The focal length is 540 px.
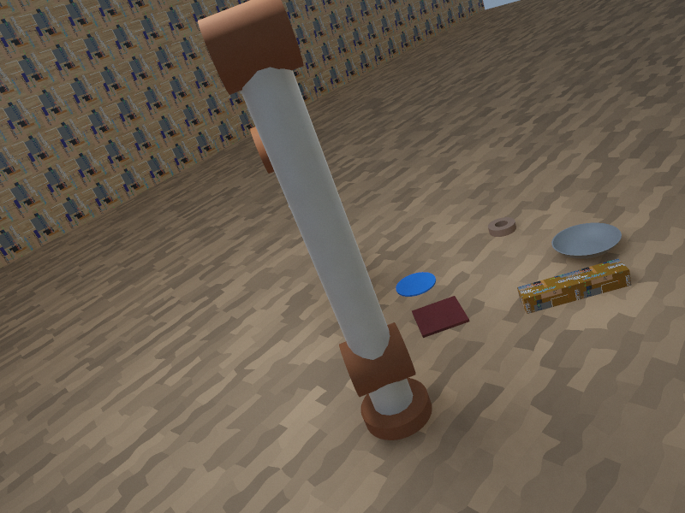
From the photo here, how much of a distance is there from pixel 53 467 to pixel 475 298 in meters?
0.97

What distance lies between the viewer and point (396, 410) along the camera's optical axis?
881 millimetres

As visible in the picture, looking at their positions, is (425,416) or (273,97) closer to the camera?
(273,97)

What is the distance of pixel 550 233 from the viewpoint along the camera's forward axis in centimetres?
127.9

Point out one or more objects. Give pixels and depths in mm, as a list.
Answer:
- coaster (415, 284): 1280 mm
- tile (439, 316): 1129 mm
- bowl (586, 240): 1195 mm

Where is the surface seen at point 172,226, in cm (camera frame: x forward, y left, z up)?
(245.3, 77.6, 13.9)

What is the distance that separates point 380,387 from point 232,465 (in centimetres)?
32.1

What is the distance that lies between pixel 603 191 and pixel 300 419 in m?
0.95

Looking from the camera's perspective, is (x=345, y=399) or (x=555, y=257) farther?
(x=555, y=257)

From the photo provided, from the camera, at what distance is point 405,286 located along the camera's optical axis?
1.29m

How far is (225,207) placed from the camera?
2.43m

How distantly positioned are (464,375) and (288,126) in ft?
1.82

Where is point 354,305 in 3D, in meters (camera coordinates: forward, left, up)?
(0.788, -0.017, -0.072)

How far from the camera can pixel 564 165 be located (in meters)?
1.59

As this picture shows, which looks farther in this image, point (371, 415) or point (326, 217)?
point (371, 415)

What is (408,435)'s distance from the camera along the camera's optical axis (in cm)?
87.3

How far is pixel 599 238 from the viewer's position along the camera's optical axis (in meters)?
1.18

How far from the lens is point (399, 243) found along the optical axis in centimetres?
151.1
